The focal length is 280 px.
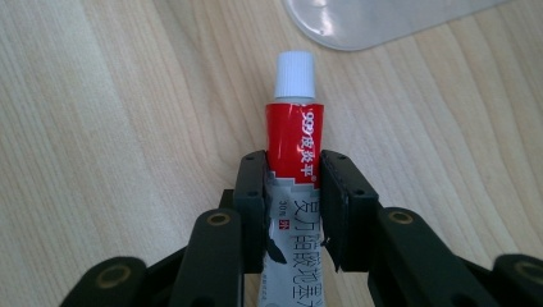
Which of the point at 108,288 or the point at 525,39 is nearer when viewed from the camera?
the point at 108,288

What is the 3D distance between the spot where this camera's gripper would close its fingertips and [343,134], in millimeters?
30

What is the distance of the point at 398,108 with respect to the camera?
0.414 feet

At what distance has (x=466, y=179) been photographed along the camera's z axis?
5.03 inches

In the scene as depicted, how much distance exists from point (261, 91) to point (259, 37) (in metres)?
0.024

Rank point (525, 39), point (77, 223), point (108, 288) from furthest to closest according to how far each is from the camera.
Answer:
point (525, 39), point (77, 223), point (108, 288)

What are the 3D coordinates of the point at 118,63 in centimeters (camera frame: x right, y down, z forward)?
(-6.4, -3.8, 11.6)

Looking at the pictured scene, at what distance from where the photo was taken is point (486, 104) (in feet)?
0.426

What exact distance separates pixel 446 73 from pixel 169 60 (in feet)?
0.411

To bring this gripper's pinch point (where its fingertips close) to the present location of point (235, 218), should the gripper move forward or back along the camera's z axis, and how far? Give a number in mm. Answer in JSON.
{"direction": "back", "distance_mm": 42}

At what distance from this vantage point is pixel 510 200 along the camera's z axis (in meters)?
0.129

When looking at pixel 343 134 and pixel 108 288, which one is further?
pixel 343 134

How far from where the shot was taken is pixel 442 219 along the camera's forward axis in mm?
126

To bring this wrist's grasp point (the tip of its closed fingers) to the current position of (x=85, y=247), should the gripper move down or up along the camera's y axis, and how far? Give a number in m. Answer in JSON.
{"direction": "down", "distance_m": 0.032}

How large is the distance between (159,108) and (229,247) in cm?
7.9

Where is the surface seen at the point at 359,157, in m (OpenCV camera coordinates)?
(0.039, 0.002, 0.124)

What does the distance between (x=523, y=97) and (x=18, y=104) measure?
0.223 metres

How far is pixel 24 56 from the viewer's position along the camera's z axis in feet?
0.372

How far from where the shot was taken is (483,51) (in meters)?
0.131

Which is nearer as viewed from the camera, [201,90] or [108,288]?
[108,288]

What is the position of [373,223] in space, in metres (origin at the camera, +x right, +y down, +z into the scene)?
(0.027, 0.018, 0.073)

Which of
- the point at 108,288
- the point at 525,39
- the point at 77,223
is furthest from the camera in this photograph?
the point at 525,39

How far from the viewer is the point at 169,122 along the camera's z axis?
0.117m

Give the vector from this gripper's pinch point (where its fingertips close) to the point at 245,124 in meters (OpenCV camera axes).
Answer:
(-0.020, -0.019, 0.007)

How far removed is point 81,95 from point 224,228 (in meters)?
0.093

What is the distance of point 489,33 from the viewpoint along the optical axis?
0.431 ft

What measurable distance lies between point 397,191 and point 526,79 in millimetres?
84
